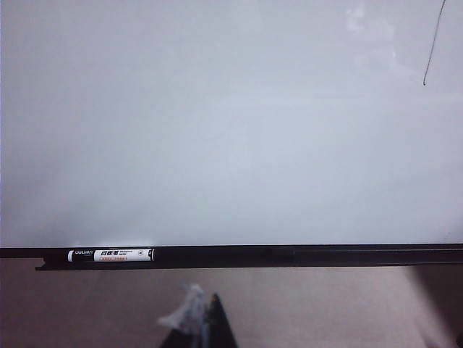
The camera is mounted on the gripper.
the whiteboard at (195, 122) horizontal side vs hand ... left
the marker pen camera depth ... 41.8 centimetres
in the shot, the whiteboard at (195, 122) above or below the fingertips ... above
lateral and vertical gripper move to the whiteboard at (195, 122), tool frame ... left: 4.2 centimetres, down: 5.2 centimetres
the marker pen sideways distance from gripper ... left: 16.5 centimetres
